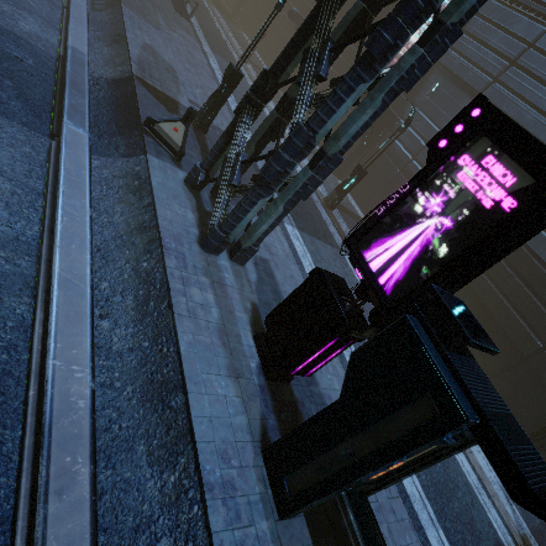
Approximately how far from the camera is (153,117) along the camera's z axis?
1185 centimetres

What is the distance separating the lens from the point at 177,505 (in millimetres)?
5536

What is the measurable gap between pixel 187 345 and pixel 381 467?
3859mm

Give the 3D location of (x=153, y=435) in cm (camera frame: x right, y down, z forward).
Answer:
(-191, 260, 621)

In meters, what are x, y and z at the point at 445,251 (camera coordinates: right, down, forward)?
(2.69, -0.33, 6.19)

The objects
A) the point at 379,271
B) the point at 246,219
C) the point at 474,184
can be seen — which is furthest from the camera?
the point at 246,219

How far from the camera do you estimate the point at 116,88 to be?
545 inches

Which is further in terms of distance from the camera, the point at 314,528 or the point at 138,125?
the point at 138,125

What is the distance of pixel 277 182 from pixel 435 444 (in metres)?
5.93

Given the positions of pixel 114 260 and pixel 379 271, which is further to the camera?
pixel 114 260

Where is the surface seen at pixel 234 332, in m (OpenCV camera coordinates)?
(-0.83, 1.28, 8.33)

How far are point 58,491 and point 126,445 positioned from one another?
4.68 ft

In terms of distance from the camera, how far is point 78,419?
540 centimetres

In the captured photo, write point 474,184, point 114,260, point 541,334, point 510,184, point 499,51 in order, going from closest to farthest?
point 510,184
point 474,184
point 114,260
point 541,334
point 499,51

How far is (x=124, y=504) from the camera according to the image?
5521 millimetres

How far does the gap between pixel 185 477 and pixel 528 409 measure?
49.2 feet

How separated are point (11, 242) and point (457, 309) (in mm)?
7893

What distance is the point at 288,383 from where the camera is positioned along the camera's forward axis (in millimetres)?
8415

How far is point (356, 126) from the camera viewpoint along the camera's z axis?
8.23 m

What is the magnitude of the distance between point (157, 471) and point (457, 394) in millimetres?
4420

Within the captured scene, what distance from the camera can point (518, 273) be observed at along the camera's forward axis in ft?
55.4

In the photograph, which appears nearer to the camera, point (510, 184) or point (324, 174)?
point (510, 184)

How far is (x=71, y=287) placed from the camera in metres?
6.80
